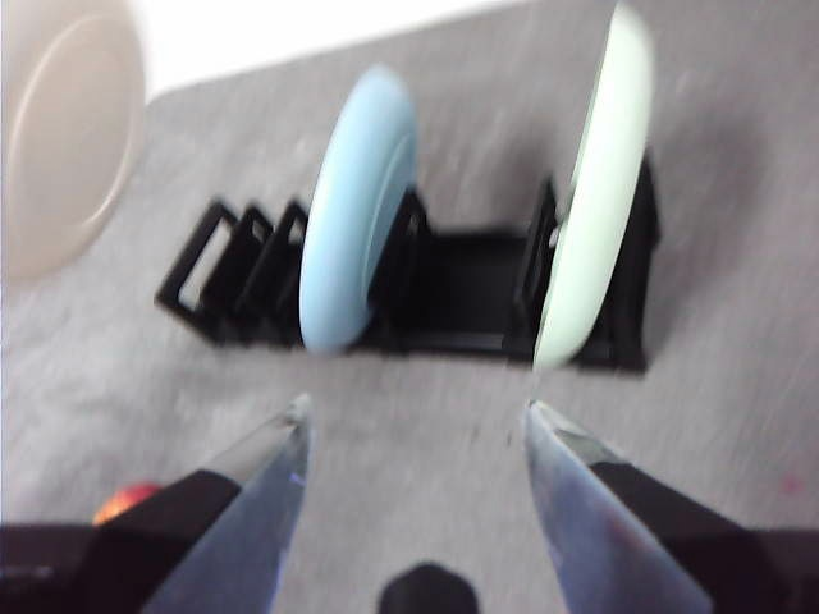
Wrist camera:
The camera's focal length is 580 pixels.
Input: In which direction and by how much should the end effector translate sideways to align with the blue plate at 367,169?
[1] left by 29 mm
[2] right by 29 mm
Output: [1] left by 29 mm
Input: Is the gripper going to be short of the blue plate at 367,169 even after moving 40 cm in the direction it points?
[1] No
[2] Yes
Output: [1] No
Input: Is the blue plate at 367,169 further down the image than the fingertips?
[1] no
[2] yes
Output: [1] no
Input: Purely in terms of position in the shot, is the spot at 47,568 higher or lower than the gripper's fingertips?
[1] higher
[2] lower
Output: [2] lower
